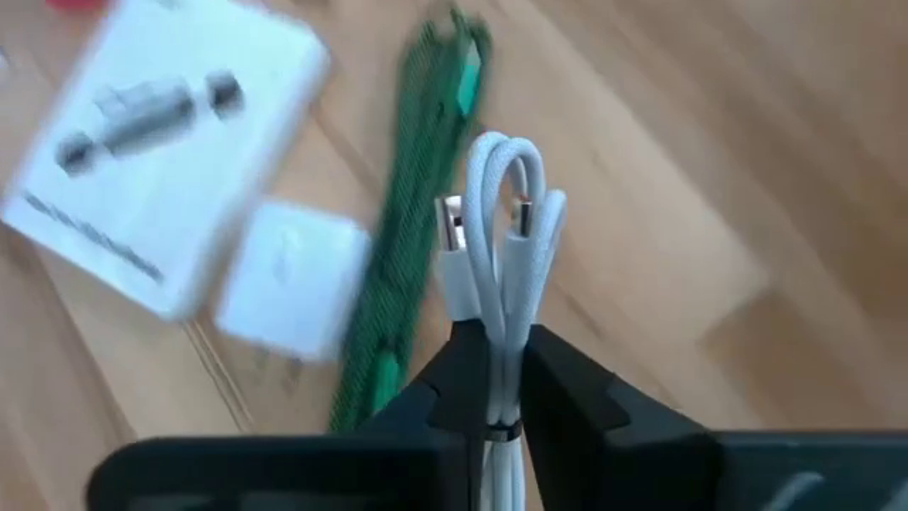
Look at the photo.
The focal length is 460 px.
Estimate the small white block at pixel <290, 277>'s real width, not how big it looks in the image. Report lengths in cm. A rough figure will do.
4 centimetres
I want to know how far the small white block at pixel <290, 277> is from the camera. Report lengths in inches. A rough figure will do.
6 inches
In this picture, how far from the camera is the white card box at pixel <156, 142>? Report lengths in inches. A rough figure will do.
7 inches
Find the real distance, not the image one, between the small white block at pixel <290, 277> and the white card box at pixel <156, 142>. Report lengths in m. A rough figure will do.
0.08 metres
